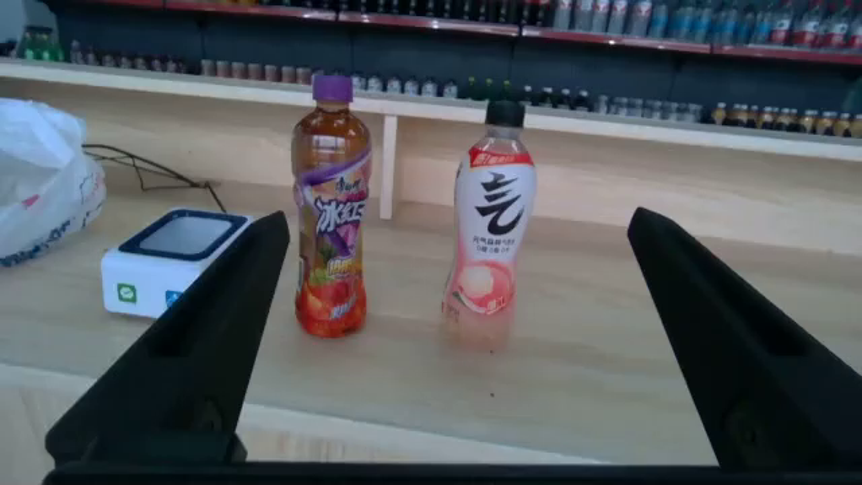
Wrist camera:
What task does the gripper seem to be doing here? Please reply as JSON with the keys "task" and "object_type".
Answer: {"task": "reaching toward items on a counter, possibly to pick one up", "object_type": "drink bottle"}
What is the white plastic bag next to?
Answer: The white plastic bag is next to a small white device with a dark-rimmed square top.
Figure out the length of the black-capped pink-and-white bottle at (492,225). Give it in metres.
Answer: Roughly 0.204 m at its longest.
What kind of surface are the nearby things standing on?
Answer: A light wooden counter
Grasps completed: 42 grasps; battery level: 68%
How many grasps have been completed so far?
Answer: 42 grasps
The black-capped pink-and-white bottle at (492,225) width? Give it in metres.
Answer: Maybe 0.056 m.
